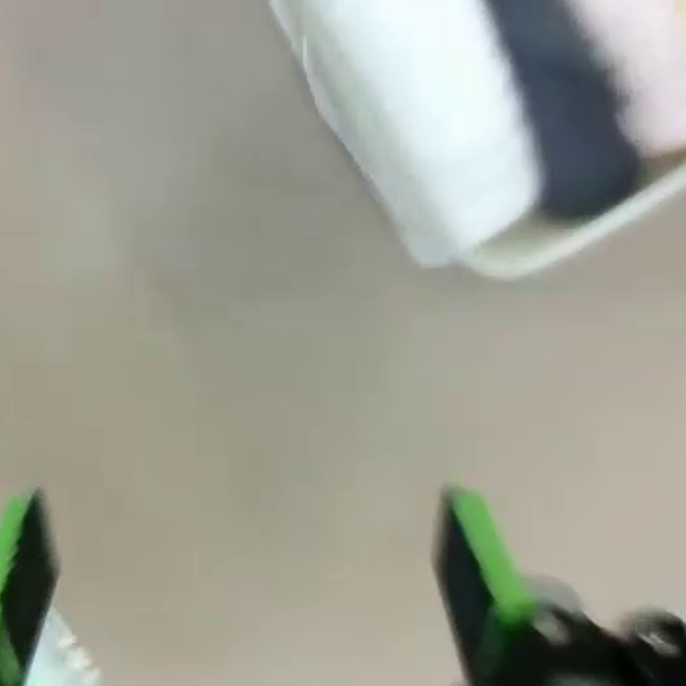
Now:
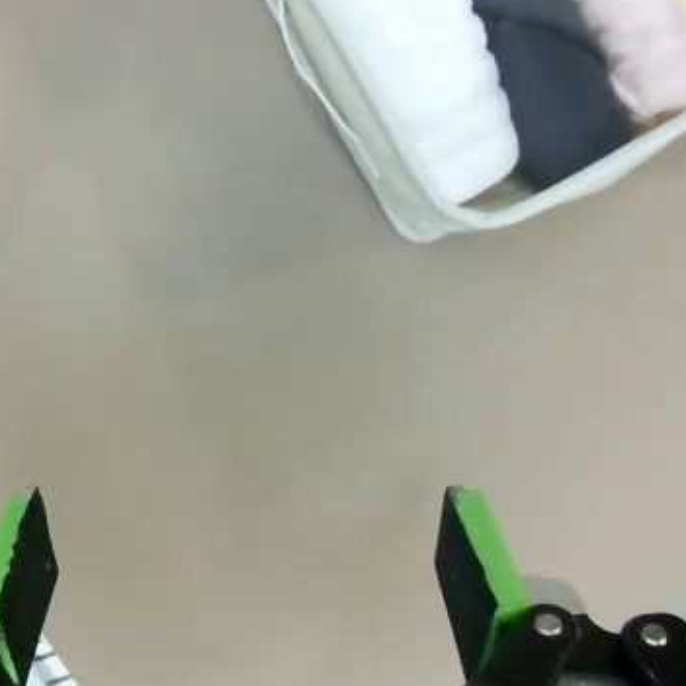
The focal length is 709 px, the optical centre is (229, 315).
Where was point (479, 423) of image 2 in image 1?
[488, 435]
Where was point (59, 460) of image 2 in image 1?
[89, 477]
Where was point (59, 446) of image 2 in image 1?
[89, 465]
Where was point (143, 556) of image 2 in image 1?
[171, 564]
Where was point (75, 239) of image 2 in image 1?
[100, 268]
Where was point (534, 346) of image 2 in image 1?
[540, 363]
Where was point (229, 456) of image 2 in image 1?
[253, 471]
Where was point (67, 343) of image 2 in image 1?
[95, 367]
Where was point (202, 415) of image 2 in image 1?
[226, 433]
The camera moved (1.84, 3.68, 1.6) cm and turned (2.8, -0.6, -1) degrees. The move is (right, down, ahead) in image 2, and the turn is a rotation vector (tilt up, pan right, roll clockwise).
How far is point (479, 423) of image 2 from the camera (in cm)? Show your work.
Same point in image 1: (488, 435)
Lens distortion: too large to triangulate
Depth by eye: about 42.4 cm
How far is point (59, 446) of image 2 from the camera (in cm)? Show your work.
Same point in image 1: (89, 465)
Lens distortion: small
With the camera's turn undone = (89, 465) rotated by (-2.8, 0.6, 1) degrees = (92, 499)
Shift in y = 499 - 446 = 53 px
Pixels from centre = 499 - 315 = 184 px
Depth = (focal length * move down - pixels from centre * move ahead) / shift = (709 * 3.68 - 184 * 1.6) / 53 = (2609.12 - 294.4) / 53 = 2314.72 / 53 = 43.7 cm
